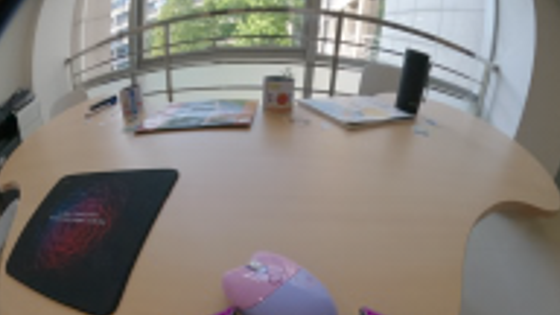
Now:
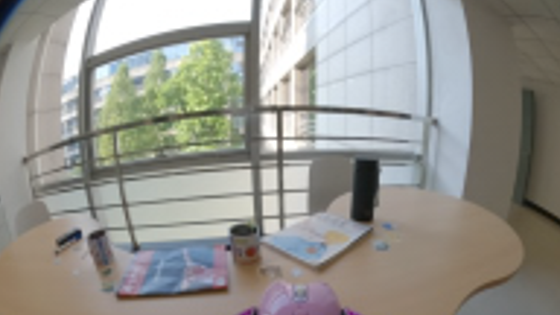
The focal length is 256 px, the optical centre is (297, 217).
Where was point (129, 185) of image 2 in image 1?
[177, 72]
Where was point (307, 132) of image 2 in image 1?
[367, 42]
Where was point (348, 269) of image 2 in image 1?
[381, 136]
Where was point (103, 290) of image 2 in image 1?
[124, 130]
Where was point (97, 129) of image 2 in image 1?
[148, 24]
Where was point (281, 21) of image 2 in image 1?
out of view
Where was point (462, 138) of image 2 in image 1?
[520, 91]
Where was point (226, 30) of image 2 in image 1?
out of view
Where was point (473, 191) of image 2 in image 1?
[523, 147]
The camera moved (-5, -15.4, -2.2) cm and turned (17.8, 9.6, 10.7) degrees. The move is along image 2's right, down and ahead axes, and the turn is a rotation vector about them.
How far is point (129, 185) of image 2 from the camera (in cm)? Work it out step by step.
In image 1: (177, 72)
Lens distortion: too large to triangulate
Estimated depth: about 172.7 cm
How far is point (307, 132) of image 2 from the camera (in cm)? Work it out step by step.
In image 1: (367, 42)
Lens distortion: too large to triangulate
Estimated depth: about 191.4 cm
